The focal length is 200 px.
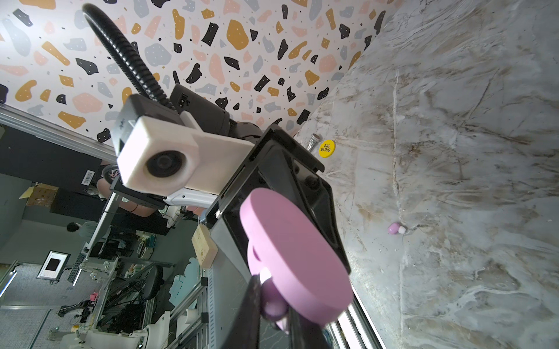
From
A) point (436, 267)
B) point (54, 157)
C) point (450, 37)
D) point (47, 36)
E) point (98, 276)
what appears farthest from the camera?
point (98, 276)

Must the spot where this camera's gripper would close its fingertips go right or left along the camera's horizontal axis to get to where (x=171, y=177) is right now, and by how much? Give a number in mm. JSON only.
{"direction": "left", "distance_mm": 61}

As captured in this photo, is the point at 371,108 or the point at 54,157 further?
the point at 54,157

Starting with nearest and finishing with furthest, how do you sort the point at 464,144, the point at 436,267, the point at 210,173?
1. the point at 210,173
2. the point at 436,267
3. the point at 464,144

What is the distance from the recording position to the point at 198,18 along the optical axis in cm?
49.7

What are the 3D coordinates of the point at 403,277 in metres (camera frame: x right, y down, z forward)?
(0.209, 0.160, 0.319)

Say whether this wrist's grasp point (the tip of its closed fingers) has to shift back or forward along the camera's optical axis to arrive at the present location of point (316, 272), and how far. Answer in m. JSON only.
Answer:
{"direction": "back", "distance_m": 0.020}

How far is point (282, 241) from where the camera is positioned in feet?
0.253

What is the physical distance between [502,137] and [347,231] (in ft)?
0.919

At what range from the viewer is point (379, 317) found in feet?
1.062

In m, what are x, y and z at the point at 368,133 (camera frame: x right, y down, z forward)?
(0.222, -0.088, 0.465)

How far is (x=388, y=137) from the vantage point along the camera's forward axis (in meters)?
0.425

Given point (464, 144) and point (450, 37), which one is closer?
point (464, 144)

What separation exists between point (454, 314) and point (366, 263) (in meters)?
0.127

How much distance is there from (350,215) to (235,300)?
43.4cm

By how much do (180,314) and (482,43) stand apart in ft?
3.853

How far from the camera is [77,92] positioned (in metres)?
0.512

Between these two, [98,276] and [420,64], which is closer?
[420,64]

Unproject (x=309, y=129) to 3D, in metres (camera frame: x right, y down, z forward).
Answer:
(0.109, -0.134, 0.638)

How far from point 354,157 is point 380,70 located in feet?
0.765

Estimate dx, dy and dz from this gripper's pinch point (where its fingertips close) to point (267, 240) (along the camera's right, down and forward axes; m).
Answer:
(-0.004, -0.027, -0.021)

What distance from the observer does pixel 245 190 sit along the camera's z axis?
5.77 inches

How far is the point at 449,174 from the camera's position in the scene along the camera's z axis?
0.324 metres

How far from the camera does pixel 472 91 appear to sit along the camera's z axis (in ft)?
1.122

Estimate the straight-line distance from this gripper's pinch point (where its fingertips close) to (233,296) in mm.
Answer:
613

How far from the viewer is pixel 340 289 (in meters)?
0.077

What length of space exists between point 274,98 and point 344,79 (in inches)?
8.95
